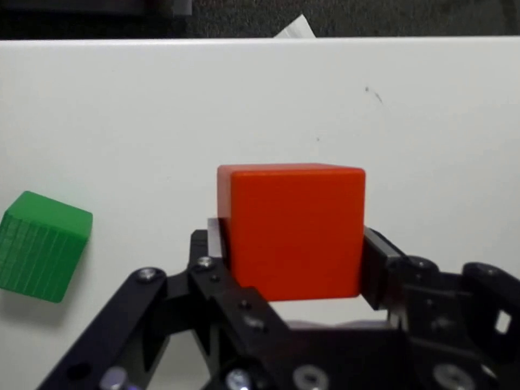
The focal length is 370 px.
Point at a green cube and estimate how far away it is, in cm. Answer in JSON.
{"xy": [35, 249], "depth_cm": 22.2}
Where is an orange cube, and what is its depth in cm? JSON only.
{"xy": [298, 233], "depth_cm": 14.1}
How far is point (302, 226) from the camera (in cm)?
14.1
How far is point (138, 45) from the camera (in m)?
0.25
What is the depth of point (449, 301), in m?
0.10
